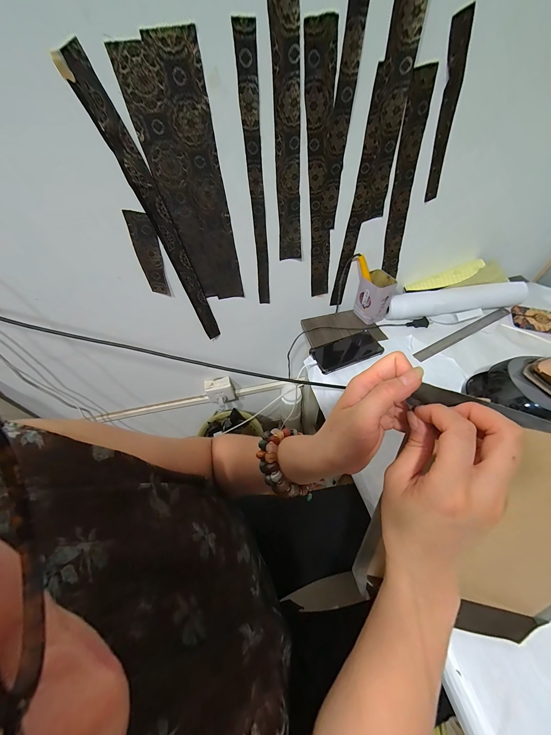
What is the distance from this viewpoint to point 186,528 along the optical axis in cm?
25.1

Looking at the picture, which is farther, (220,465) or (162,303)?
(162,303)

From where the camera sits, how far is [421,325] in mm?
673

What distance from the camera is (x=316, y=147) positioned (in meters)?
0.44

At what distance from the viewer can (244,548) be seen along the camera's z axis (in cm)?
29.3

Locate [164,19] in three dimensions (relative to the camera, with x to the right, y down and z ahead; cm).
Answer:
(-13.4, -41.9, 31.0)

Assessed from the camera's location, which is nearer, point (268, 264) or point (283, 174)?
point (283, 174)

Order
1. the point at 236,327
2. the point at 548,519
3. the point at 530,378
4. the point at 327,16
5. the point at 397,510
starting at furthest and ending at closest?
the point at 236,327 → the point at 530,378 → the point at 327,16 → the point at 548,519 → the point at 397,510

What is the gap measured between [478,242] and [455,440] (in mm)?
750

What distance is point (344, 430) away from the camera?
210mm

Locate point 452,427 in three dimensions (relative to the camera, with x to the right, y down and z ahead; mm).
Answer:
(117, 40, 170)

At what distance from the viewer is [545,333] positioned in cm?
63.5

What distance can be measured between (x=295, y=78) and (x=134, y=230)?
14.07 inches

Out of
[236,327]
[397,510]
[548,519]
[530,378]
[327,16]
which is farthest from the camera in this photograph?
[236,327]

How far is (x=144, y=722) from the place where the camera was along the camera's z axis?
0.457ft

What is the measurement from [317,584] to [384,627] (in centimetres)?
37.7

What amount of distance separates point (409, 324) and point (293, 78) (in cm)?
54.1

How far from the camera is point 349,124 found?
42.6 centimetres

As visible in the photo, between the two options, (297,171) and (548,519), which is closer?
(548,519)

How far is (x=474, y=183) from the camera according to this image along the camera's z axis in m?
0.55

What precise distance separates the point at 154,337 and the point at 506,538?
751 mm

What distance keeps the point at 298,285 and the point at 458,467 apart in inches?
22.38

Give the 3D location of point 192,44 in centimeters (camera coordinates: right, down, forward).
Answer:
(-10.8, -42.2, 33.6)
